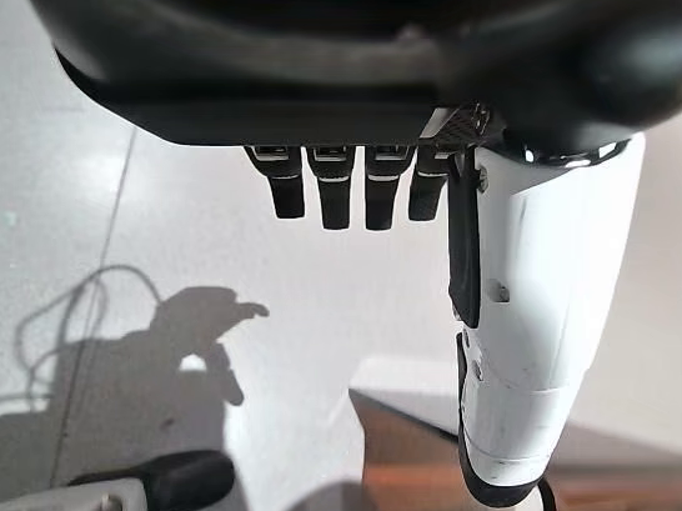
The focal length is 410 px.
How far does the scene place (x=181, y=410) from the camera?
0.519 metres

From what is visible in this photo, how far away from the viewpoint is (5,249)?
1.666 ft

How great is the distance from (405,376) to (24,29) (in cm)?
76.9

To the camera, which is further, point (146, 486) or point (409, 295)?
point (409, 295)

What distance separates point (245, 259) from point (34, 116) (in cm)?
33.9

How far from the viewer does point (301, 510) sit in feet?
1.746

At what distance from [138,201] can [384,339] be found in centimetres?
41.8

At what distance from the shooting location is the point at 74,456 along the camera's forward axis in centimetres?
47.0

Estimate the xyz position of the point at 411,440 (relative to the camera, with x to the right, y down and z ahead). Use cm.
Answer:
(10.8, 28.2, 61.3)

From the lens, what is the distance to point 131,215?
0.570 metres

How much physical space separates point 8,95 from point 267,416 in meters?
0.559

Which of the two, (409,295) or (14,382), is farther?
(409,295)

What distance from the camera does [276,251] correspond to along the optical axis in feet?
2.070

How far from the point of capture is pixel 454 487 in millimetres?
612

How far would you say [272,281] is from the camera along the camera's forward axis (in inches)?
24.14

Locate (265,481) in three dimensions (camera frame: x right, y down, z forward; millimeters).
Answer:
(-97, 291, 528)

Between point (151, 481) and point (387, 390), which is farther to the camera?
point (387, 390)

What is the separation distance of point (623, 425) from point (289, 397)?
0.707m

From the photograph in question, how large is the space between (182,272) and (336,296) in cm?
22.8

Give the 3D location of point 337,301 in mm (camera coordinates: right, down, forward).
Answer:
(-5, 74, 644)

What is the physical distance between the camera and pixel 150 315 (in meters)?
0.539
